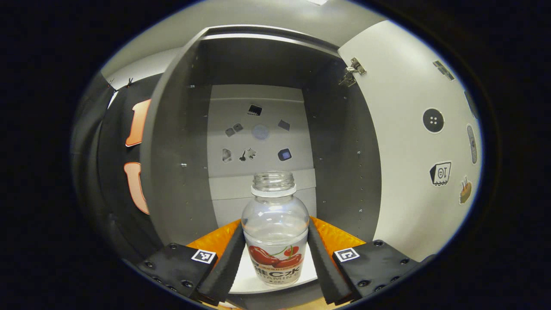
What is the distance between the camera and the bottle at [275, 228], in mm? 97mm.
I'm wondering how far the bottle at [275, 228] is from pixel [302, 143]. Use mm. 422mm.
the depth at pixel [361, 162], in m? 0.282m.
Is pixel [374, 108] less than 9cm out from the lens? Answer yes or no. No.
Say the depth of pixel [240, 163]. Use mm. 419mm.
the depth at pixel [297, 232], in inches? 3.8in.
